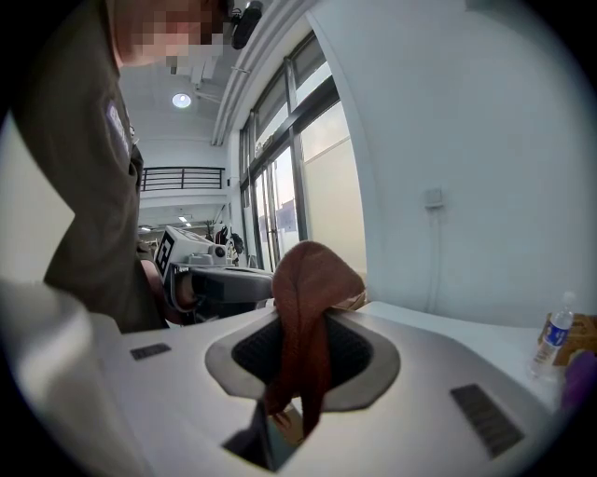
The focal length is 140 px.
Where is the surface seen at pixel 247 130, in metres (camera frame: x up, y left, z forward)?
(2.807, 1.367, 3.072)

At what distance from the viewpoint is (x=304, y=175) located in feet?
5.20

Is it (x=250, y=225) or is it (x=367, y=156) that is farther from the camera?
(x=250, y=225)

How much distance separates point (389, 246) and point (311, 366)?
0.72 metres

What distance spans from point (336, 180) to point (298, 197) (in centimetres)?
49.5

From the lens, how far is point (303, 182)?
159.0cm

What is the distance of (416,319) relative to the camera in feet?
1.41

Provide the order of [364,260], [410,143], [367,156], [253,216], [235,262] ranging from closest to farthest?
[410,143] < [367,156] < [364,260] < [253,216] < [235,262]

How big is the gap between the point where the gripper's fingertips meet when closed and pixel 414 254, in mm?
701

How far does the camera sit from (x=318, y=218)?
1480 millimetres

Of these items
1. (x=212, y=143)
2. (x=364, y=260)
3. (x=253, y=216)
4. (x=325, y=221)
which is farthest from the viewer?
(x=212, y=143)

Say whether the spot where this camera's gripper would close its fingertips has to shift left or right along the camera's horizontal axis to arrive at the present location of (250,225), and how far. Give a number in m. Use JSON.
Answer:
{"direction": "left", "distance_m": 1.073}

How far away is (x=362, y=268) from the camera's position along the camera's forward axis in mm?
1120

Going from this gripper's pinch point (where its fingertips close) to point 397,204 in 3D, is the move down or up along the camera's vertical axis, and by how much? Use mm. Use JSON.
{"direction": "up", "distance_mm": 209}

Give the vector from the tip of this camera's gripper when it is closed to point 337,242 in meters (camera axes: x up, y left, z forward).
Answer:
(-0.005, -0.370, 1.208)

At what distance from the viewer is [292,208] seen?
176.2 centimetres

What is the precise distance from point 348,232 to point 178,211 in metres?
4.98

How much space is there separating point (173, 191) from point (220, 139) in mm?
2173

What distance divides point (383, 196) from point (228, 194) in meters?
3.87

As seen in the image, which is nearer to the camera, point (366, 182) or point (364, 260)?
point (366, 182)

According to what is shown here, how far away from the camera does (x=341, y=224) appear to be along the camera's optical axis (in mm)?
1253

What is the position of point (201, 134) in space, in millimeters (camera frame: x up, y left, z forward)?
(3122, 2971, 3199)

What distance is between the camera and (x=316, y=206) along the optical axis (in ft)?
4.88

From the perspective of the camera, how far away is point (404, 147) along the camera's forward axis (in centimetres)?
51.5

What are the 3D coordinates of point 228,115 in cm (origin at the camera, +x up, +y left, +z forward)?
(331.8, 193.9, 285.2)

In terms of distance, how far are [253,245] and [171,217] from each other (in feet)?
10.63

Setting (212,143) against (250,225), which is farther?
(212,143)
